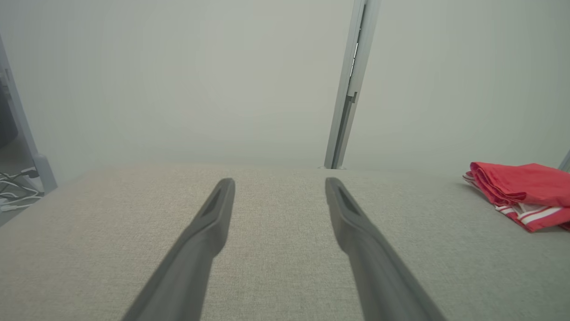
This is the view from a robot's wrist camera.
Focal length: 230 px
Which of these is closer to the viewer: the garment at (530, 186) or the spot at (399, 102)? The garment at (530, 186), it seems.
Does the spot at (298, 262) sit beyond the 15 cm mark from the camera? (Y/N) Y
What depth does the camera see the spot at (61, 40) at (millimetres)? It's 562 mm away.
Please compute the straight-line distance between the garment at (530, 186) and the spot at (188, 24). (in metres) Roughly 0.830 m.
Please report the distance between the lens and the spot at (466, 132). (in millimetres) 801 mm.
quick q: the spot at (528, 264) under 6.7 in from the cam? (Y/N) N
